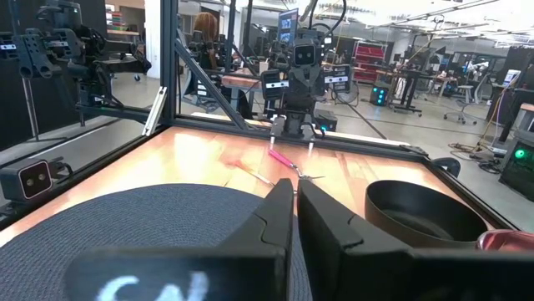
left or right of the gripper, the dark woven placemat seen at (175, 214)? left
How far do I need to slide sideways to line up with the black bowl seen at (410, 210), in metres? right 0.246
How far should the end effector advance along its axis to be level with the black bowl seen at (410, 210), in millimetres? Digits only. 311
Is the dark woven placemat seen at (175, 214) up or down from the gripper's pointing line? down
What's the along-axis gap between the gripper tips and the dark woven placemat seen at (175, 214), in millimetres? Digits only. 252
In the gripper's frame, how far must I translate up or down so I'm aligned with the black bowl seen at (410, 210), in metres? down 0.212
